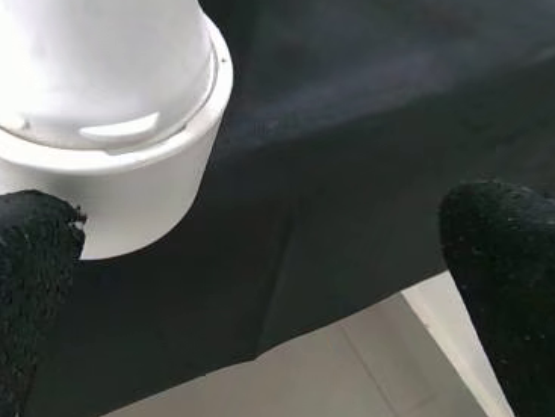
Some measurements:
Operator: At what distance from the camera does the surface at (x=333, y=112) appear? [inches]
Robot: 7.6 inches
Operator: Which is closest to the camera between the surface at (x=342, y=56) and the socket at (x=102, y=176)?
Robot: the socket at (x=102, y=176)
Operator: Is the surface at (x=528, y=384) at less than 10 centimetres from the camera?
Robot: yes
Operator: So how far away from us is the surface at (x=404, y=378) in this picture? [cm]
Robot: 89.2 centimetres
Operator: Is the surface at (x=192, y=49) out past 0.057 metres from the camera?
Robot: yes
